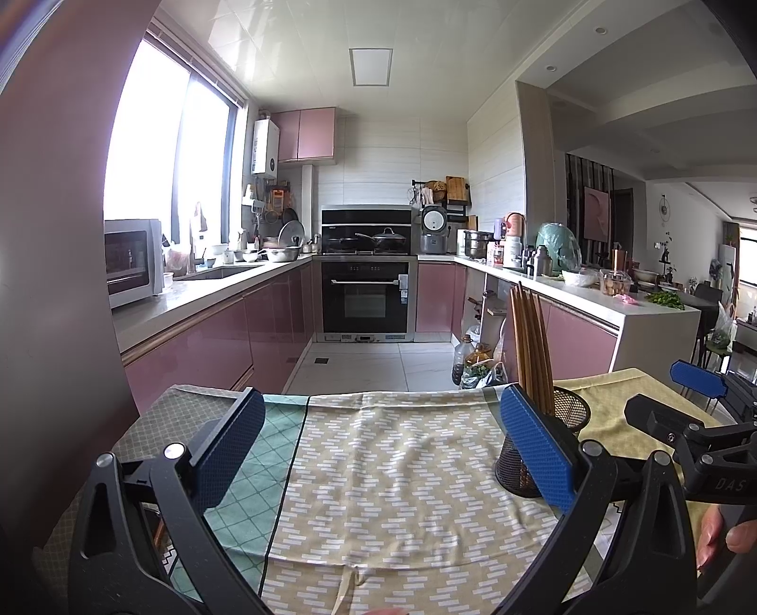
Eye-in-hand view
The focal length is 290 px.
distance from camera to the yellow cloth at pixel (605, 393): 1.3 ft.
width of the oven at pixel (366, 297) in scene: 2.9 ft.
